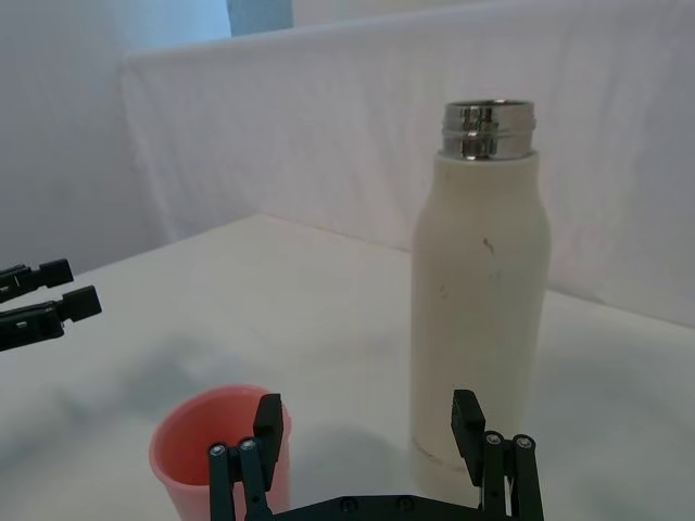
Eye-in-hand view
Find the real distance, not the image one, between the thermos at (x=478, y=294) and point (x=554, y=284). (Unit: millimeters) Format: JSON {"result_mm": 355}
Find the real distance, not the image one, between point (x=419, y=200) and point (x=477, y=464). (Unit: millimeters) Format: JSON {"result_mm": 471}
Find the real distance, not the image one, between point (x=346, y=179) and point (x=341, y=123). (Unit: millimeters) Format: JSON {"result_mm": 84}
Find the real distance, not the image one, between point (x=80, y=17) and point (x=75, y=337). (Unit: millimeters) Format: JSON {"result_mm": 726}
camera to the thermos at (x=478, y=294) distance pls
(Unit: millimeters) Format: JSON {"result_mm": 197}
In this picture, how far from the camera is point (x=75, y=337)? (Unit: millimeters) Format: JSON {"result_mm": 495}
What's the range from the camera to point (x=80, y=17)? (Unit: millimeters) Format: JSON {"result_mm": 858}
depth from camera for point (x=554, y=284)
(Unit: millimeters) Format: JSON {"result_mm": 502}
